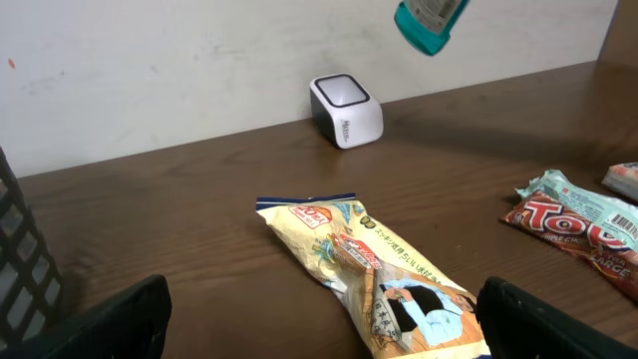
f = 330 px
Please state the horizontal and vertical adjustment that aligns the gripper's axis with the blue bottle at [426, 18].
right 4.8 in; up 3.0 in
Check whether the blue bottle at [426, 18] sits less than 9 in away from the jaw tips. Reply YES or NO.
NO
